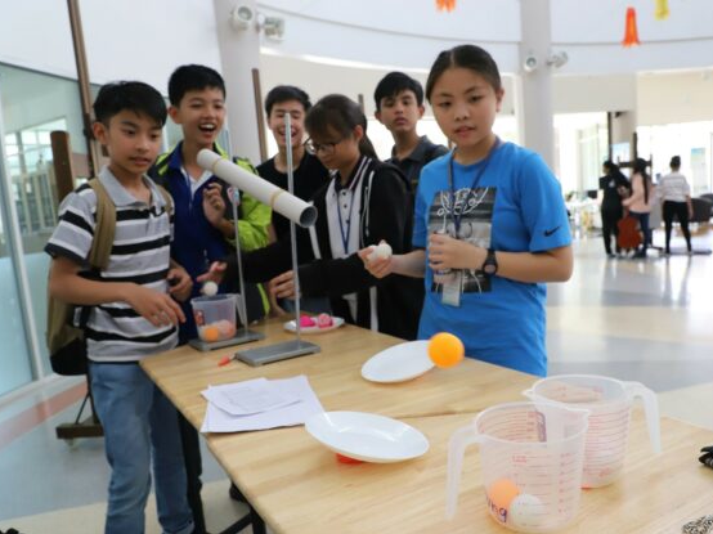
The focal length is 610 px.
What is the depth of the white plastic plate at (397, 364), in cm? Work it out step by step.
Endpoints: (360, 372), (429, 356)
True span ≈ 15.4 cm
Span in the image = √((429 − 360)² + (372 − 356)²) = 71 px
Distance = focal length × true span / span in the image = 610 × 15.4 / 71 = 132.3 cm
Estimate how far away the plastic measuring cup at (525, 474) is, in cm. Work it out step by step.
Endpoints: (446, 466), (583, 466)
True span ≈ 15.6 cm
Span in the image = 583 − 446 = 137 px
Distance = focal length × true span / span in the image = 610 × 15.6 / 137 = 69.5 cm
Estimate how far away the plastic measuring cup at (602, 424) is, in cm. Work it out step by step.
Endpoints: (549, 376), (614, 481)
True span ≈ 16.1 cm
Span in the image = √((614 − 549)² + (481 − 376)²) = 123 px
Distance = focal length × true span / span in the image = 610 × 16.1 / 123 = 79.8 cm
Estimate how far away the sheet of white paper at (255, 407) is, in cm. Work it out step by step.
Endpoints: (203, 418), (322, 407)
True span ≈ 22.0 cm
Span in the image = √((322 − 203)² + (418 − 407)²) = 120 px
Distance = focal length × true span / span in the image = 610 × 22.0 / 120 = 111.8 cm
